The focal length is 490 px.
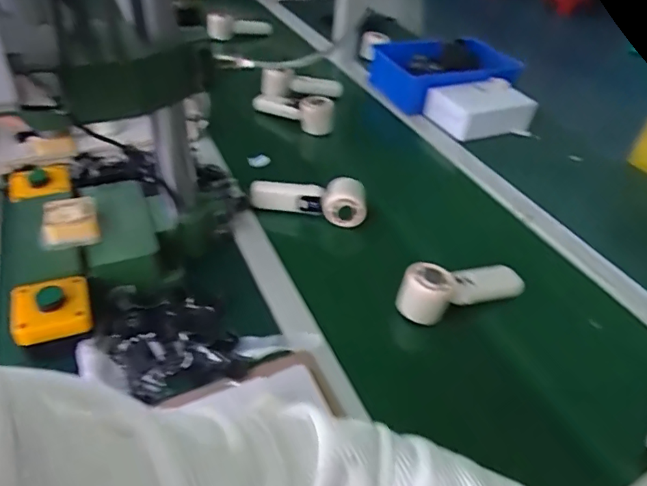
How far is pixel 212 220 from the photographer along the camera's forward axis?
0.642m

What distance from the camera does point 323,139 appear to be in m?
1.046

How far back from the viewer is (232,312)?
0.690 meters

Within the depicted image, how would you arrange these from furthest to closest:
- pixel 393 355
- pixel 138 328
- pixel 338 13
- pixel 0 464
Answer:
pixel 338 13, pixel 393 355, pixel 138 328, pixel 0 464

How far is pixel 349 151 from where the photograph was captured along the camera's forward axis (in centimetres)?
104.3

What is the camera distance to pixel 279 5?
69.24 inches

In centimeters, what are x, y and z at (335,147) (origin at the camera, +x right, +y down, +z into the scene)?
(2.6, -20.9, 106.2)

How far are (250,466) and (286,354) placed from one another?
0.319 metres

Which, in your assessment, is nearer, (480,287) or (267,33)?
(480,287)

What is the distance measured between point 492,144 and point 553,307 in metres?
0.432

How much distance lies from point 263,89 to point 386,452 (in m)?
0.850

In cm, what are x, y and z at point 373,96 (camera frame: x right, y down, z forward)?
(10.6, -31.3, 104.1)

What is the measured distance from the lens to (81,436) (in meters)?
0.183

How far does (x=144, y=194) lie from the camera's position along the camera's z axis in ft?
2.116

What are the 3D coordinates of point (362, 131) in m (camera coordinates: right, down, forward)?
(0.083, -0.240, 1.046)

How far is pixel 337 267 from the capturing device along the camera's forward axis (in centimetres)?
79.3

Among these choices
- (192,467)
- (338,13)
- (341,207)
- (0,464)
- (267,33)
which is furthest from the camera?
(267,33)

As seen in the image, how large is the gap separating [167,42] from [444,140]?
0.631 m

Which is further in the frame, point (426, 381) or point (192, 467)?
point (426, 381)

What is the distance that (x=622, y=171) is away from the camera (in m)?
0.961

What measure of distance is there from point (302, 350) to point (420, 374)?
0.488 ft

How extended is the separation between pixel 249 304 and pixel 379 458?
45.8 centimetres

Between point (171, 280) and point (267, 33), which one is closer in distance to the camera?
point (171, 280)
